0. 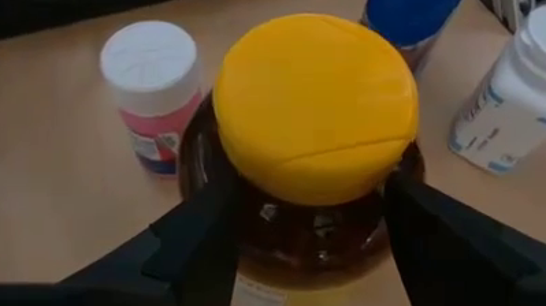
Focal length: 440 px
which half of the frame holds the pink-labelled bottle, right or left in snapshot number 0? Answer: Left
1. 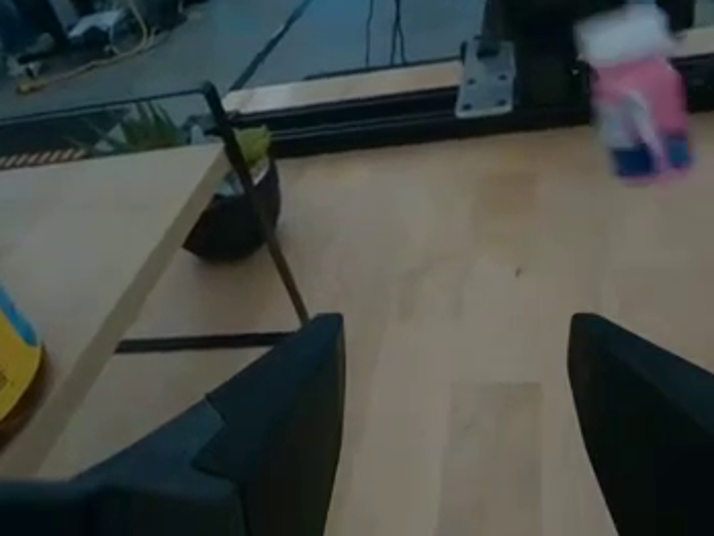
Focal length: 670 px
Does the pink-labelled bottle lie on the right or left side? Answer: Right
